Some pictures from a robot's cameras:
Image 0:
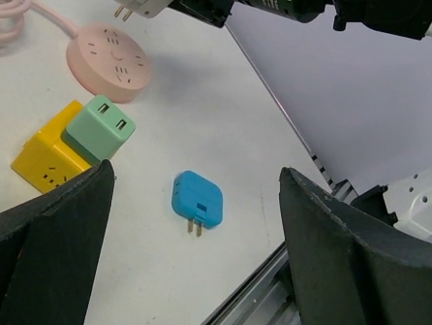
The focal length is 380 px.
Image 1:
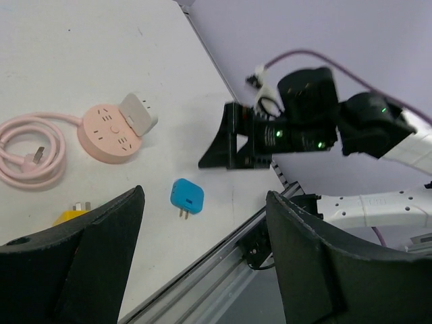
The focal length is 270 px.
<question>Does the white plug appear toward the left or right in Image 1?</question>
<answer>left</answer>
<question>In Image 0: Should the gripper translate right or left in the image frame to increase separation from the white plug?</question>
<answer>right</answer>
